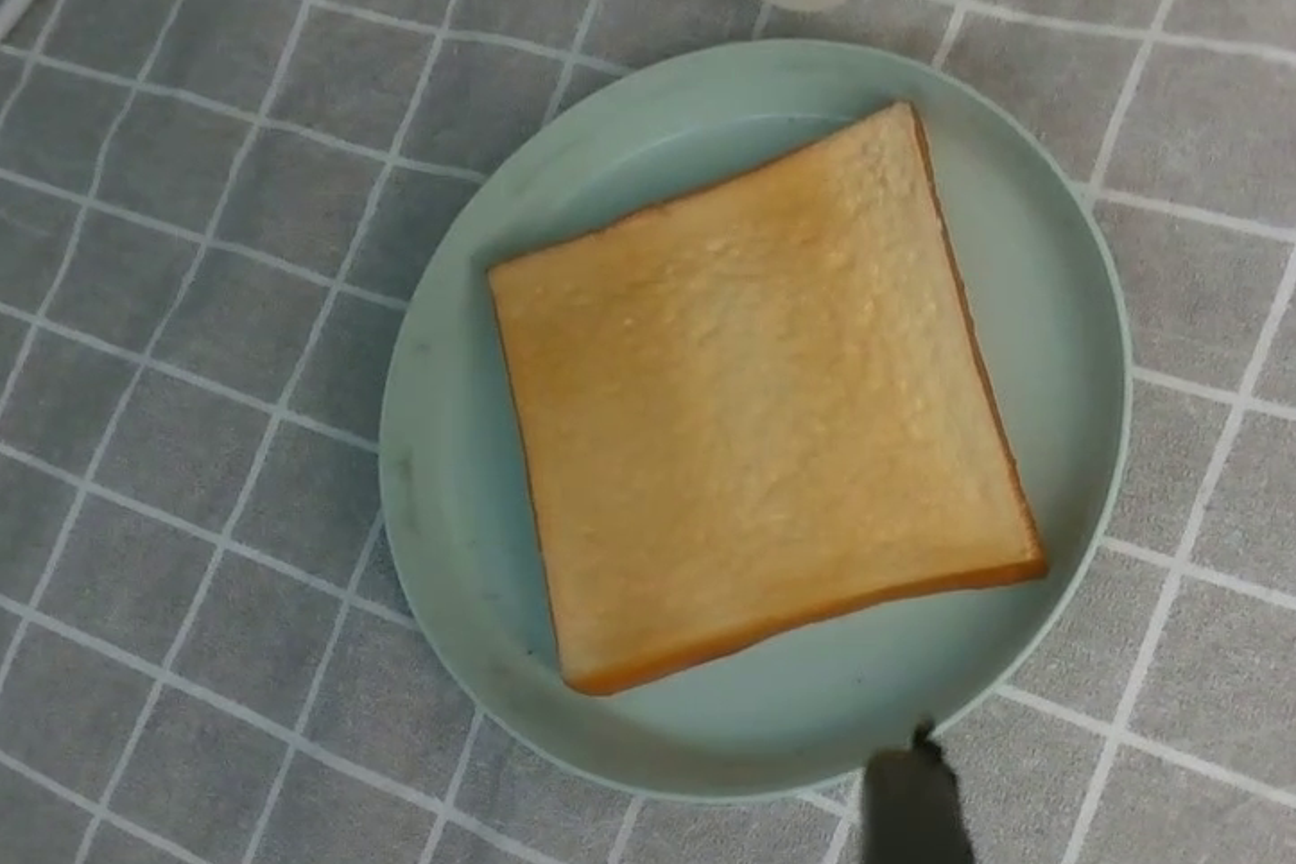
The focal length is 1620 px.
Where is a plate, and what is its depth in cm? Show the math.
Pixel: (768, 719)
Edges: (410, 604), (1094, 229)
Apparent size = sqrt((1094 - 410)**2 + (604 - 229)**2) = 780 px
Real size ~ 18.8 cm
Depth = focal length * real size / apparent size = 1620 * 18.8 / 780 = 39.0 cm
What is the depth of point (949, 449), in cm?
35.9
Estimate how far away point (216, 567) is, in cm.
46.1
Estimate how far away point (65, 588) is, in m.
0.479
